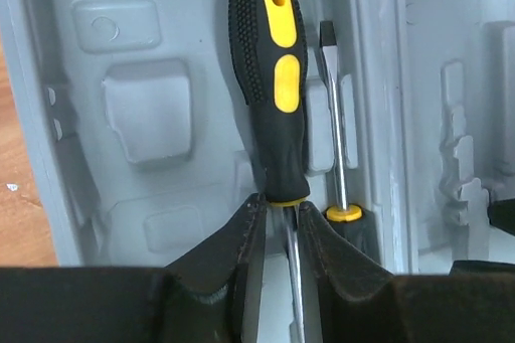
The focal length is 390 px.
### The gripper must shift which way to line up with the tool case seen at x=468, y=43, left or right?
Right

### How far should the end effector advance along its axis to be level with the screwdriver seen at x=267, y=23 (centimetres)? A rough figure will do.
3 cm

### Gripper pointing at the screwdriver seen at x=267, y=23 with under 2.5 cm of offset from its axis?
No

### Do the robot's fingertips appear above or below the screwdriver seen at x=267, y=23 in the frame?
Below

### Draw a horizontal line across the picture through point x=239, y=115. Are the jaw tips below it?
Yes

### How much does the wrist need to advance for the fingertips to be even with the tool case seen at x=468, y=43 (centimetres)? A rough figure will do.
7 cm

